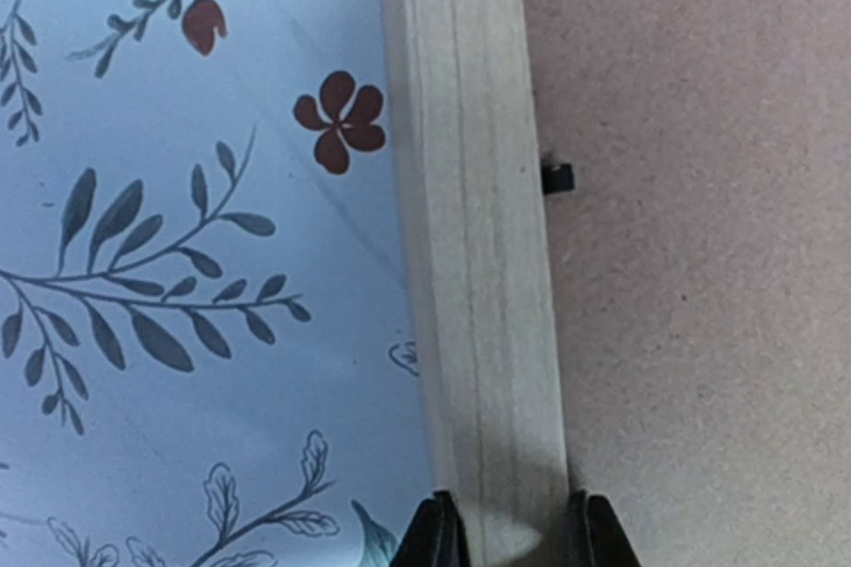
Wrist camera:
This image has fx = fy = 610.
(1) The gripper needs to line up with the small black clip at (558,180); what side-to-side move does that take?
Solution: Right by 8 millimetres.
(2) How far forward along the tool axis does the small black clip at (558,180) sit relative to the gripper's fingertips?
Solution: 36 millimetres.
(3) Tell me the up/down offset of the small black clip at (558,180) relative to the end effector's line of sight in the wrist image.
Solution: Up by 48 millimetres.
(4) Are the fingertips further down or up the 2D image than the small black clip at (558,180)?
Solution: Down.
